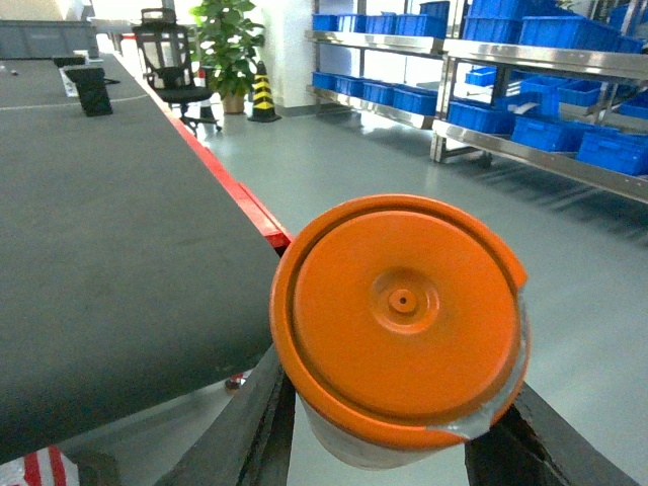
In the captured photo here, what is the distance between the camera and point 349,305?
6.6 centimetres

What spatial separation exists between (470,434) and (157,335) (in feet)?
1.38

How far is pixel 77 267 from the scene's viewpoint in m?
0.53

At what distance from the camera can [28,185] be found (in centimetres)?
76.8

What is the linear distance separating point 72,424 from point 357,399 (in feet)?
1.41

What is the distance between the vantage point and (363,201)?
0.235ft

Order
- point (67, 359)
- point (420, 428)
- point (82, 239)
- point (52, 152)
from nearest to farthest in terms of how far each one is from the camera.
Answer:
1. point (420, 428)
2. point (67, 359)
3. point (82, 239)
4. point (52, 152)

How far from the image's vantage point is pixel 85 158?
0.91 meters

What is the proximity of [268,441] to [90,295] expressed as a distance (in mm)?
492

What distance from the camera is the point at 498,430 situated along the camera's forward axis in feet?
0.23

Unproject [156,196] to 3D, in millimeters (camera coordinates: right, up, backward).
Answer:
(-314, 101, -732)

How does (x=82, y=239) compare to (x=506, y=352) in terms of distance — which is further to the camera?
(x=82, y=239)

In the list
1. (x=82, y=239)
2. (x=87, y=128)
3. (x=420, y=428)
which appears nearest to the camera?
(x=420, y=428)

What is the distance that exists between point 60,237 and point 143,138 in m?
0.53

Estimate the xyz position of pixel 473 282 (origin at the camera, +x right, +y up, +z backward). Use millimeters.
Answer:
(23, -5, -66)

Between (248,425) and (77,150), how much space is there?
1098 mm

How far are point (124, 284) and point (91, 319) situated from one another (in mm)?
67

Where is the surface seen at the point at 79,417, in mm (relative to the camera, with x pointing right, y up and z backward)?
(-238, -157, -385)

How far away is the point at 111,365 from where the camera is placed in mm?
398

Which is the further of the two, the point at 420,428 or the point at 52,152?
the point at 52,152

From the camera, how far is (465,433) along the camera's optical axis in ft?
0.21

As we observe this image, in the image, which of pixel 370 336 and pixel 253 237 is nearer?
pixel 370 336

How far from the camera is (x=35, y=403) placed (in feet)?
1.21
